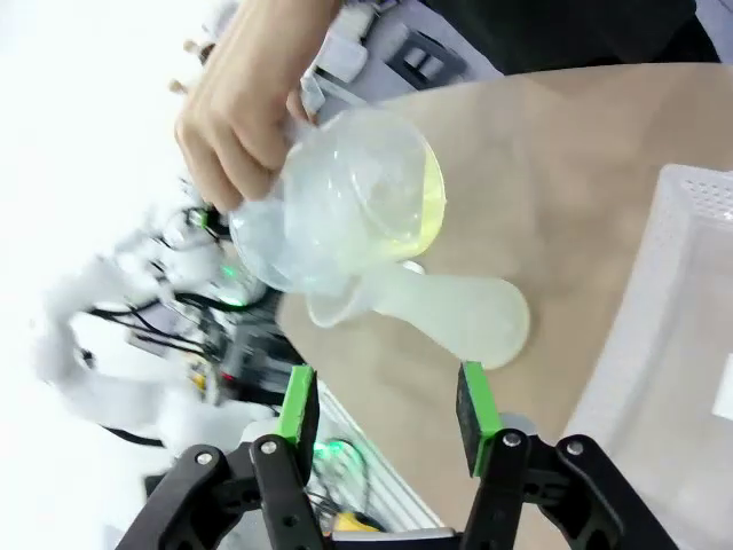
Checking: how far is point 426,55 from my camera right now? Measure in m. 2.190
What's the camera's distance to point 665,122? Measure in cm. 33.4
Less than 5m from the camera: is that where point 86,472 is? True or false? True
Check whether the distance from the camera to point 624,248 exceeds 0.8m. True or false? False
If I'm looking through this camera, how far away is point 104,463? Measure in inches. 101.0
